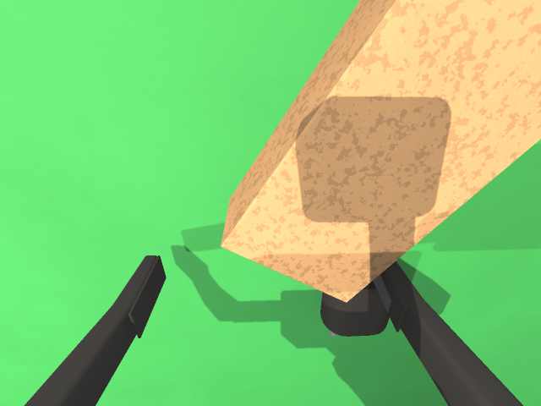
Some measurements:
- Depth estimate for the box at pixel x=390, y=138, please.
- 7.3 cm.
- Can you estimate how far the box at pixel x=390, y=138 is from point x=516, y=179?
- Best guess: 9.2 cm.
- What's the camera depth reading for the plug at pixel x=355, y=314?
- Roughly 12.9 cm from the viewpoint.
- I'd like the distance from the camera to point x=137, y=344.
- Roughly 17.9 cm from the viewpoint.
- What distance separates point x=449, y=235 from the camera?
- It's 13.7 cm away.
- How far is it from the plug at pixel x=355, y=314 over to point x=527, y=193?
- Looks like 9.8 cm.
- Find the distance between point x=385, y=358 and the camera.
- I'd estimate 19.8 cm.
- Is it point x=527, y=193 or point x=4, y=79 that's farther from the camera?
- Looks like point x=527, y=193.
